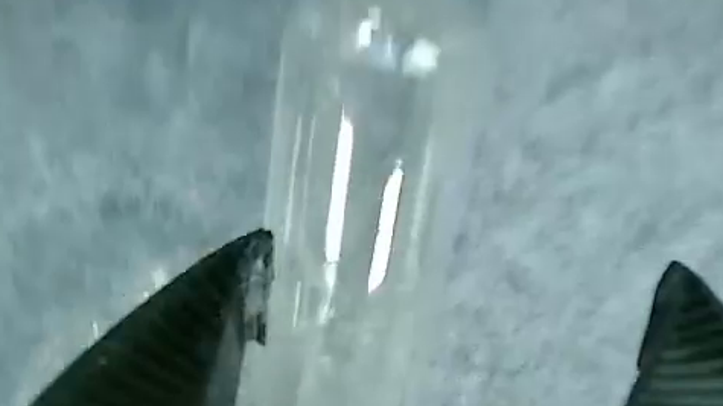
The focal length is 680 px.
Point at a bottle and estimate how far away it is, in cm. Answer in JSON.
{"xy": [382, 72], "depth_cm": 16.1}
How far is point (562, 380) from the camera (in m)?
0.193
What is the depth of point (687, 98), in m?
0.163
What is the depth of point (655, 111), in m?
0.165
